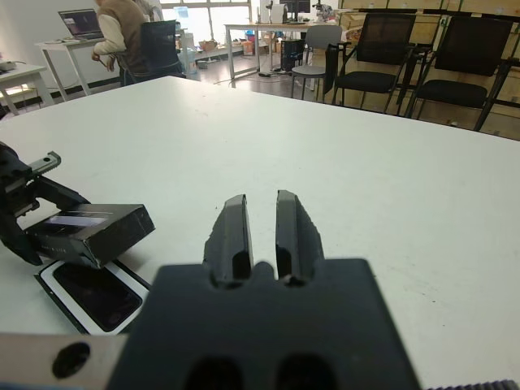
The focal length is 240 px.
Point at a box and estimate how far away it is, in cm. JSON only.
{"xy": [89, 235], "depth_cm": 17.3}
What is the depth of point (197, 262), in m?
0.226
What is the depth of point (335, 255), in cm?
23.0
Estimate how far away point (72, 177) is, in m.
0.344
